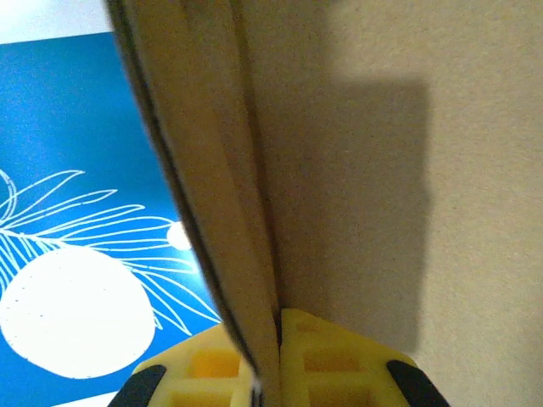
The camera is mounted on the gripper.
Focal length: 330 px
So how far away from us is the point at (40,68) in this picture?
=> about 33.5 centimetres
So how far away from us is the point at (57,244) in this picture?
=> about 37.7 centimetres
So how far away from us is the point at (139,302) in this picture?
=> about 40.6 centimetres
